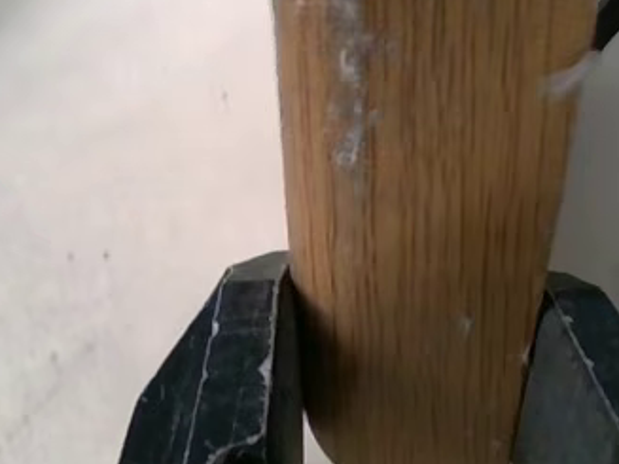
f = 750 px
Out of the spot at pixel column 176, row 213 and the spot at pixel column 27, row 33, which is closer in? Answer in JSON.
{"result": "spot at pixel column 176, row 213"}
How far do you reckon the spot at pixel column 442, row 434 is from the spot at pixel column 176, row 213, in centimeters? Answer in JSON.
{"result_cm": 10.6}
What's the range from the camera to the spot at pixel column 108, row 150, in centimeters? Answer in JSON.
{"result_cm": 20.4}
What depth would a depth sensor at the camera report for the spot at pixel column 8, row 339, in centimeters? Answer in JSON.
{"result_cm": 17.2}
